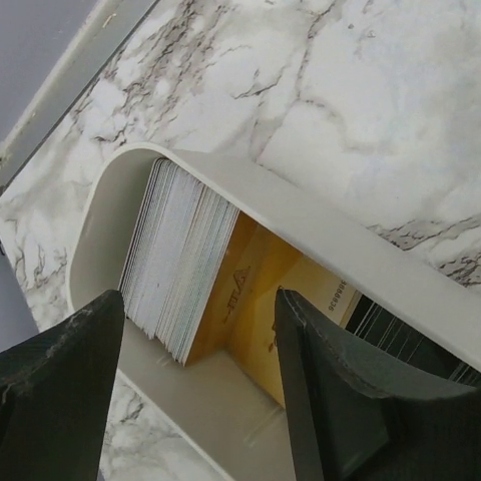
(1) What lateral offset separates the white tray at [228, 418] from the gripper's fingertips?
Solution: About 1.0 cm to the right.
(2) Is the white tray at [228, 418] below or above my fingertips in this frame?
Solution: In the frame, the white tray at [228, 418] is below the fingertips.
